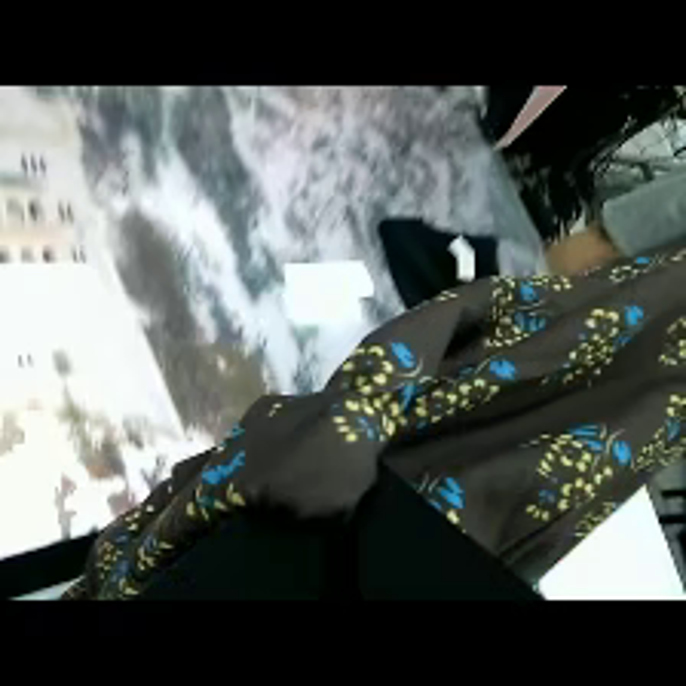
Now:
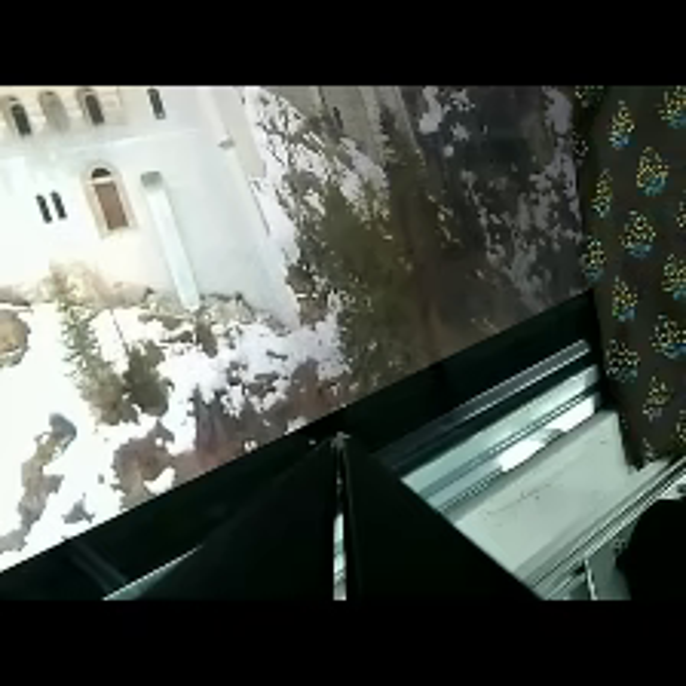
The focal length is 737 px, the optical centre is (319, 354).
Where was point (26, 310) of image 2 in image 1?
out of view
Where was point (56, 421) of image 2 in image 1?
out of view
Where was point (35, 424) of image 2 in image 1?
out of view
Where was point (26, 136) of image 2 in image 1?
out of view
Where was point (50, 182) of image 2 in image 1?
out of view
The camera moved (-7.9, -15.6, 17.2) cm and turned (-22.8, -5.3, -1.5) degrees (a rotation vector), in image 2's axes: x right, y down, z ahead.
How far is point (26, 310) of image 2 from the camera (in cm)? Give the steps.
Match in image 1: out of view, so can't triangulate
Estimated depth ≈ 33.6 cm
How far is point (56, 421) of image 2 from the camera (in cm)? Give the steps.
Match in image 1: out of view, so can't triangulate
Estimated depth ≈ 34.5 cm
